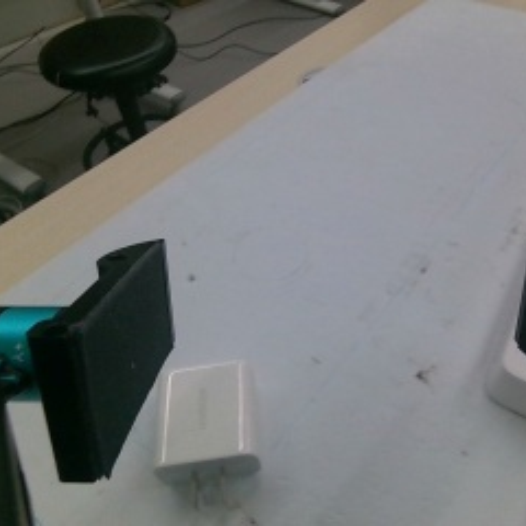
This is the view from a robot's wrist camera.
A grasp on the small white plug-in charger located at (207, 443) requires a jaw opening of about 4.2 cm.
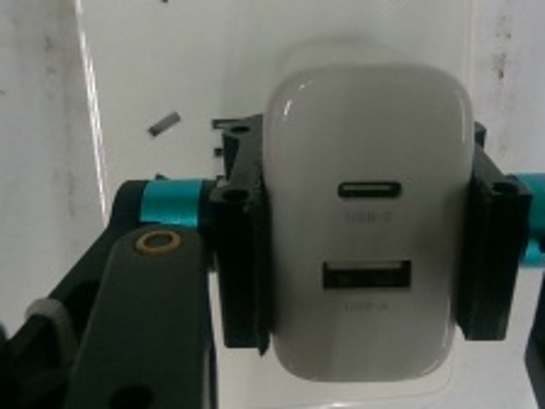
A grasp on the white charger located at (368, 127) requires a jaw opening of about 3.2 cm.
